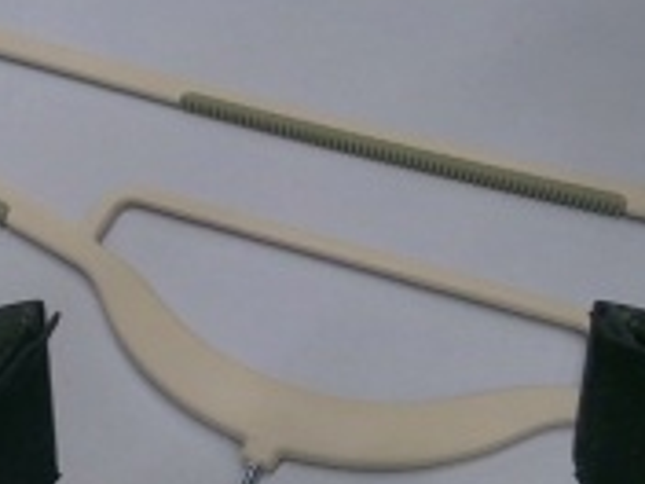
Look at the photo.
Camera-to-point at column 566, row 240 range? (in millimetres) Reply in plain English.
Depth: 249 millimeters.

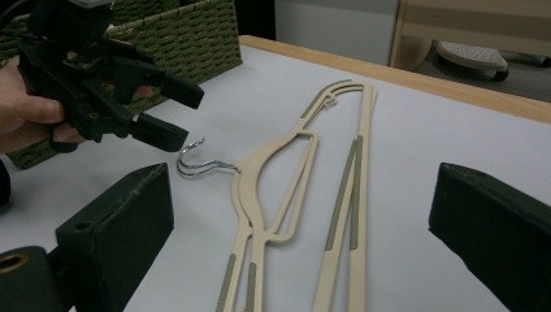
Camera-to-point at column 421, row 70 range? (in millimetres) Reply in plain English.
Depth: 1722 millimeters.

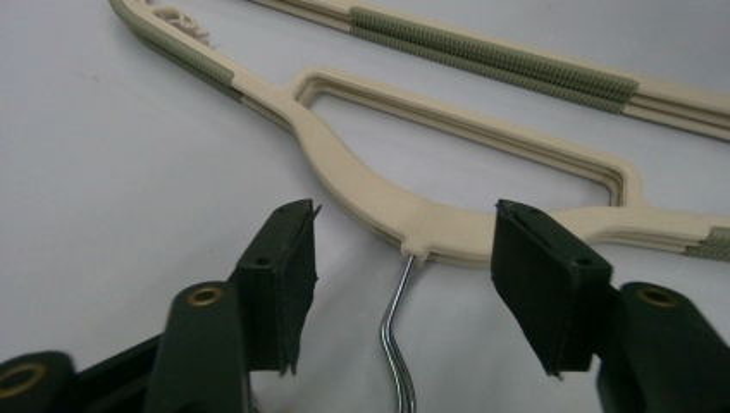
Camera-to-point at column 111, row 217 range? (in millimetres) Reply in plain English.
Depth: 144 millimeters.

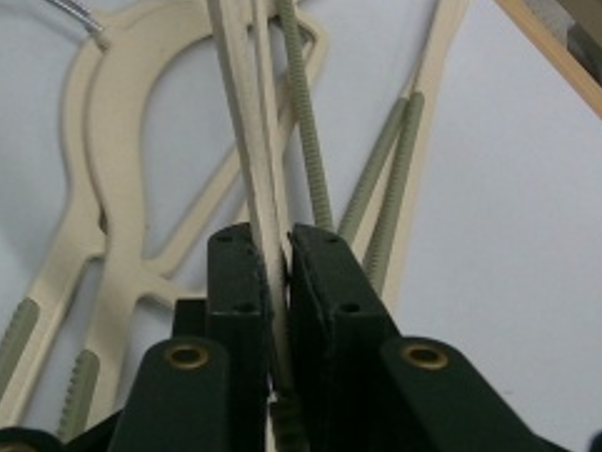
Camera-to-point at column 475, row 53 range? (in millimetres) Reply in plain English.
Depth: 322 millimeters.

